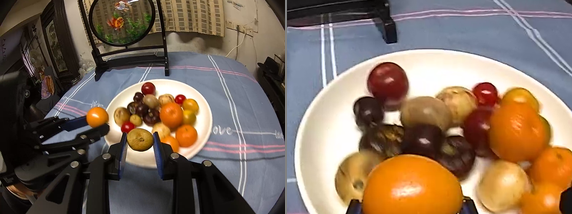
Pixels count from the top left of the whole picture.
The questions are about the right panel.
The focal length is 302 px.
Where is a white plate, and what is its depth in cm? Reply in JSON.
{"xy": [323, 133], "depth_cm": 24.8}
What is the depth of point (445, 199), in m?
0.107
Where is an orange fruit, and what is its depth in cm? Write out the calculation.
Position in the image: (411, 197)
Edges: (364, 188), (458, 212)
Size in the image = √((458 - 364)² + (212 - 188)²) = 97 px
Real size ≈ 3.6 cm
Distance from the camera = focal length · real size / size in the image = 302 · 3.6 / 97 = 11.2 cm
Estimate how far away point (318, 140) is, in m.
0.240
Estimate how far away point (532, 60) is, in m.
0.376
